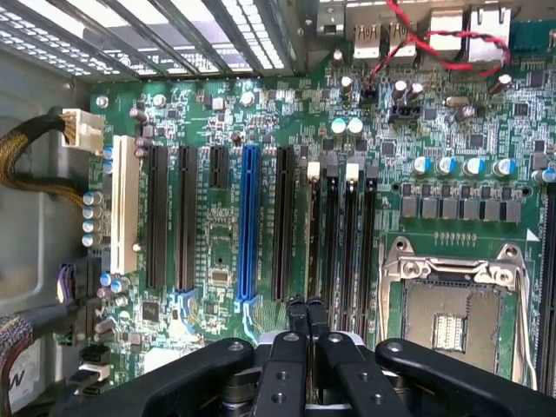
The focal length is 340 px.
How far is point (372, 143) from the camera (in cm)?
19.4
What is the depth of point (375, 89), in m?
0.176
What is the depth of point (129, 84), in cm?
22.2
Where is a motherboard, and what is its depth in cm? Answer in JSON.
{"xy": [393, 200], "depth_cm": 19.3}
